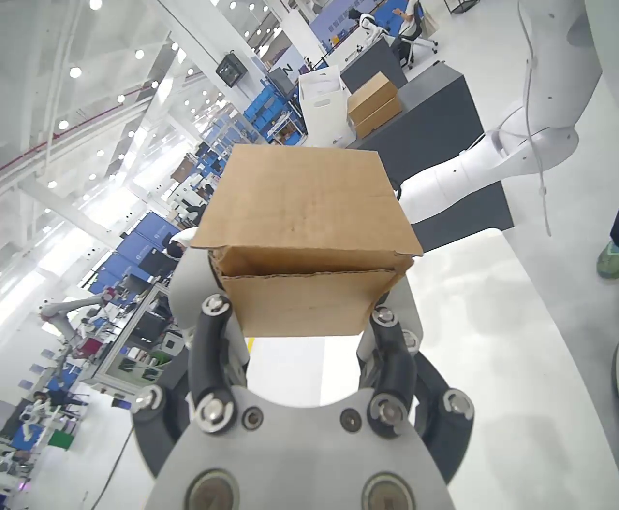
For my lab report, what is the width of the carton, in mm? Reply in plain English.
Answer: A gripper closing on the carton needs an opening of about 83 millimetres.
